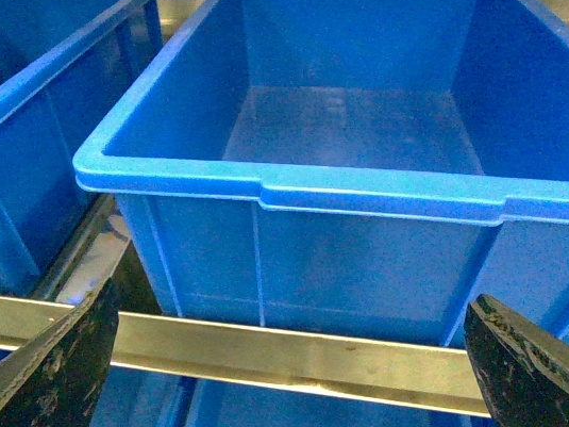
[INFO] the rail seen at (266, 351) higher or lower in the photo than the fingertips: lower
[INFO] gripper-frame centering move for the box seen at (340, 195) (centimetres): right 3.4, then down 3.0
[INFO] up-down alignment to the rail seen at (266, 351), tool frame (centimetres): down 18.8
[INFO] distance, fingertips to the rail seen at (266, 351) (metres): 0.241
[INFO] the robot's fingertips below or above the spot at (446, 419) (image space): above
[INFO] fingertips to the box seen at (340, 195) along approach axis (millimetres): 112
